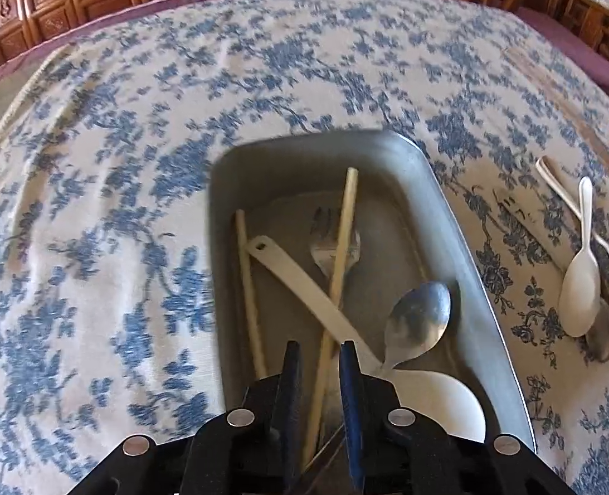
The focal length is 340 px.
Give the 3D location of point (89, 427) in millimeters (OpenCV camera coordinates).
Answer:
(-128, 102, 152)

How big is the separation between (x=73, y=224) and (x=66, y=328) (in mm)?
88

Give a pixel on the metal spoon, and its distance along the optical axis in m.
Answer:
[415,321], 0.161 m

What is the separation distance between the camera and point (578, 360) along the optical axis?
0.17 meters

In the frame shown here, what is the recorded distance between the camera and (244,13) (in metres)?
0.44

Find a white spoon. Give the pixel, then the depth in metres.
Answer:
(439, 403), 0.145 metres

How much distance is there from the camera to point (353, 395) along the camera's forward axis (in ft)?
0.28

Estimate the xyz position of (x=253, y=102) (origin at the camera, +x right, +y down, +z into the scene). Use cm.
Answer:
(-4.8, -13.6, 29.8)

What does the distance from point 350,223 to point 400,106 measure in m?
0.17

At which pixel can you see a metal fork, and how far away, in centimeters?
(326, 244), 19.2 centimeters

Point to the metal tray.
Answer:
(467, 244)

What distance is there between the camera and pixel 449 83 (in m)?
0.33

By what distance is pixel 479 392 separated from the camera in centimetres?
14.6

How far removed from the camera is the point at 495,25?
47.0cm

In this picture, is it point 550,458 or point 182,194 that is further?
point 182,194

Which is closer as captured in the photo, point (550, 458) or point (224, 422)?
point (224, 422)

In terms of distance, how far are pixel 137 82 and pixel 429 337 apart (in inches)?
15.56

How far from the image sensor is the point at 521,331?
18.1cm

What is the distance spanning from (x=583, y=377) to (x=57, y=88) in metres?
0.66

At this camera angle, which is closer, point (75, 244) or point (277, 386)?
point (277, 386)

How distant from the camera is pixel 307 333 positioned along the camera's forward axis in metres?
0.18
